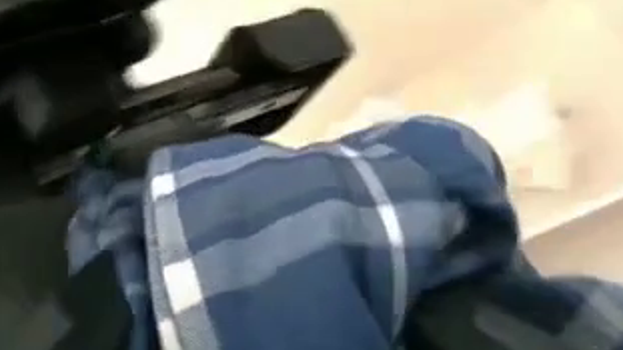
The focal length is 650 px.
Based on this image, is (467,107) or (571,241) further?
(467,107)

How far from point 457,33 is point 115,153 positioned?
0.417m

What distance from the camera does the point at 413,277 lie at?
8.2 cm

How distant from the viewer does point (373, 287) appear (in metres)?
0.082

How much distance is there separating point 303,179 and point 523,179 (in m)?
0.426

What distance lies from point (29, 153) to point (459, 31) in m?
0.436

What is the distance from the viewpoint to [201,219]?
84 mm

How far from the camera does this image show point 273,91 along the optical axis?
192 millimetres

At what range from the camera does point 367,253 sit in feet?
0.271

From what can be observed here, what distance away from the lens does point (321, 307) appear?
7.7 cm

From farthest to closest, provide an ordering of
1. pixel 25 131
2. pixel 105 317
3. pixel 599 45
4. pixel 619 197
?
pixel 599 45, pixel 619 197, pixel 25 131, pixel 105 317

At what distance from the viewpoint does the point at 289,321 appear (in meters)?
0.076

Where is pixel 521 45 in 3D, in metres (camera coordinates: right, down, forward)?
(0.159, -0.102, 0.538)

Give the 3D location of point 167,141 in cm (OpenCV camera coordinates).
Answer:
(-3.8, -0.9, 16.9)

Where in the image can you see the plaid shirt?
(271,301)

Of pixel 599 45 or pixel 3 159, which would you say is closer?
pixel 3 159

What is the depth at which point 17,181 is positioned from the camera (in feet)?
0.463
